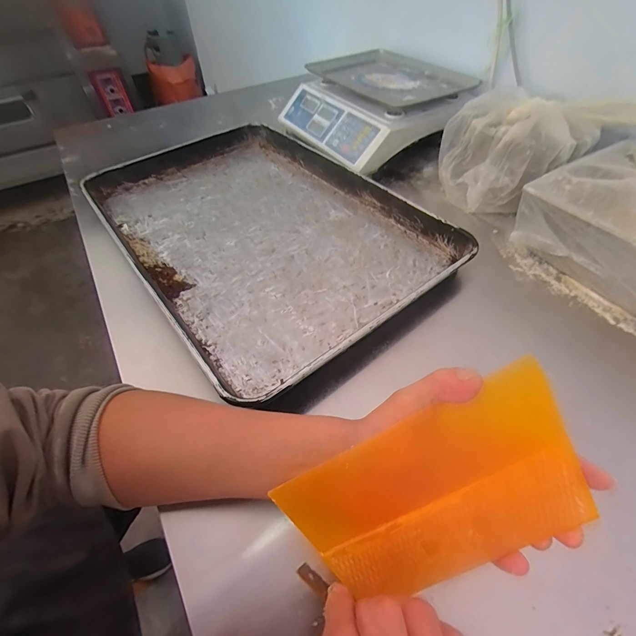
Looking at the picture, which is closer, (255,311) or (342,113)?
(255,311)

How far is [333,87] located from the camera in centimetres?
75.9

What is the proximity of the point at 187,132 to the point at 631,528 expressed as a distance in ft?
4.11

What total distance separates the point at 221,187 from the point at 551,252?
588mm

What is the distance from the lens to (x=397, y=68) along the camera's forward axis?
768 mm

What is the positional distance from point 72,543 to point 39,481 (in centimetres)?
36.6

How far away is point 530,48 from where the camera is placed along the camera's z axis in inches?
24.79

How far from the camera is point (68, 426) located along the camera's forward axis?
0.901 feet

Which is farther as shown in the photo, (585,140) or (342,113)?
(342,113)

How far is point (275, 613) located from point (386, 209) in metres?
0.62

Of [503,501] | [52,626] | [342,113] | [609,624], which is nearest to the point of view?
[503,501]

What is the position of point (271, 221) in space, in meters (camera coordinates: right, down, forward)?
(-0.083, -0.171, 0.586)

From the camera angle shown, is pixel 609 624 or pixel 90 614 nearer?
pixel 609 624

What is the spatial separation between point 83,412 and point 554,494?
0.35m

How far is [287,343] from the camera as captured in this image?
41.2cm

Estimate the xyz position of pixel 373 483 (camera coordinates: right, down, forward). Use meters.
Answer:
(0.038, 0.113, 0.226)

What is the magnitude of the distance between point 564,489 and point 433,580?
0.346ft

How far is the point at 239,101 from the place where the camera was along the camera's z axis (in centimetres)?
104.6

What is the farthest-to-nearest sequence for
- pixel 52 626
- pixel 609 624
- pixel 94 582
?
pixel 94 582 → pixel 52 626 → pixel 609 624

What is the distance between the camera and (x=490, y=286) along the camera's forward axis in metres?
0.47

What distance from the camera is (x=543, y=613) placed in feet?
0.81

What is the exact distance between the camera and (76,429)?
27.2 cm

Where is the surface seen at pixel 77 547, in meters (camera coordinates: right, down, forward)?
(-0.364, 0.347, 0.500)
